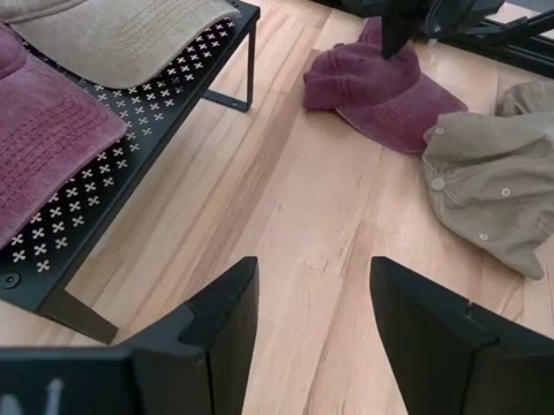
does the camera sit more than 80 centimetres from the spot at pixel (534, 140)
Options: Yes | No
No
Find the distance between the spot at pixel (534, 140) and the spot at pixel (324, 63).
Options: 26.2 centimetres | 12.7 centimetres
26.2 centimetres
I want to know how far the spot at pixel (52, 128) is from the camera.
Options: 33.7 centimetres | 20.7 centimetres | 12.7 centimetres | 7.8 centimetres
20.7 centimetres
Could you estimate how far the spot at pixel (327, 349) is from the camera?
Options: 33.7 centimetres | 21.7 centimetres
33.7 centimetres
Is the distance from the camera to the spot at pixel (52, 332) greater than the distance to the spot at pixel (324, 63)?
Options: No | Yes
No
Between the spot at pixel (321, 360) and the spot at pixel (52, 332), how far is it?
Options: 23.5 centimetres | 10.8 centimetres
23.5 centimetres
